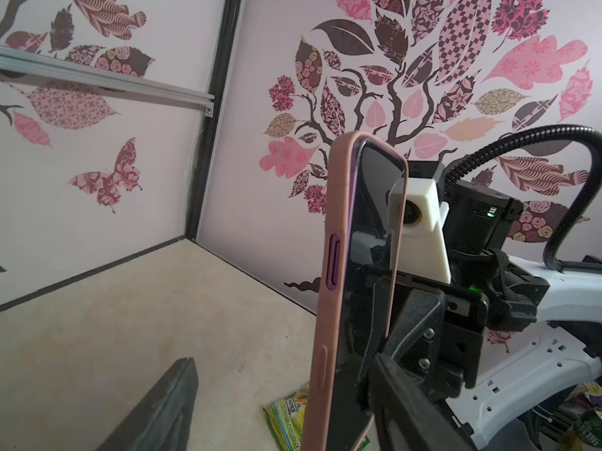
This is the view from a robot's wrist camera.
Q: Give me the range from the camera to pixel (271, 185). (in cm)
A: ~82.7 centimeters
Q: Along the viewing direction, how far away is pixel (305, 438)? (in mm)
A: ~120 millimeters
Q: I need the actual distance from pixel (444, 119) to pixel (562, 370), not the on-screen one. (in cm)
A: ~46.6 centimeters
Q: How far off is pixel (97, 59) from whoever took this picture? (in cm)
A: ~51.0 centimeters
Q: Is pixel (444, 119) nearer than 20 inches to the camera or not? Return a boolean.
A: False
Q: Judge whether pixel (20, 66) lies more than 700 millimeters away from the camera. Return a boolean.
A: False
